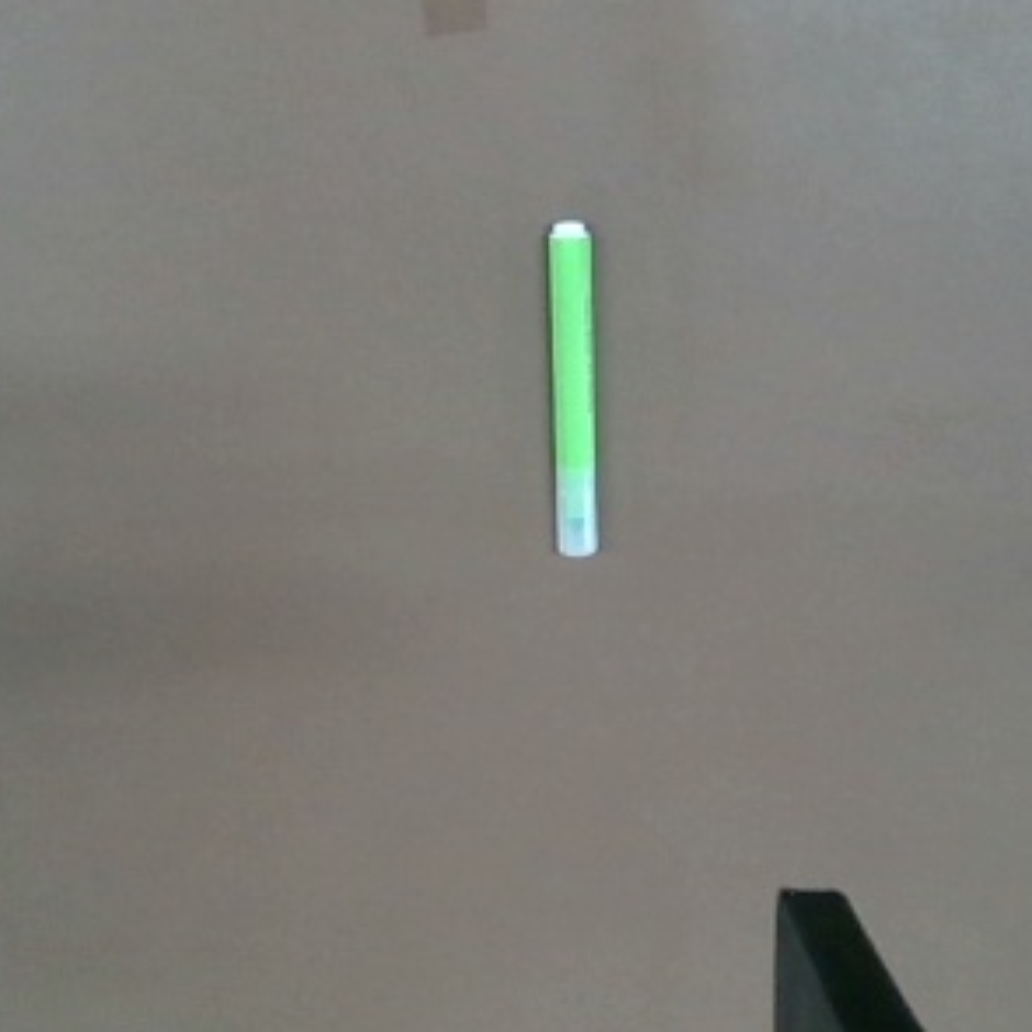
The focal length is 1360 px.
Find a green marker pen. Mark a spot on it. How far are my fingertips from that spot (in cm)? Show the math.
Where the fingertips would meet: pixel (380, 919), depth ≈ 16.4 cm
Green marker pen: pixel (568, 243), depth ≈ 52.3 cm
Forward = object depth − fingertip depth = 52.3 − 16.4 = 35.9 cm
Right of the fingertips ≈ 5.0 cm
Down from the fingertips ≈ -12.5 cm
Straight-line distance = √(forward² + right² + down²) = √(35.9² + 5.0² + (-12.5)²) = 38.3 cm
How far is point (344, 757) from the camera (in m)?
0.568
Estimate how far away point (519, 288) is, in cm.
53.4
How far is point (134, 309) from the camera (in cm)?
53.7
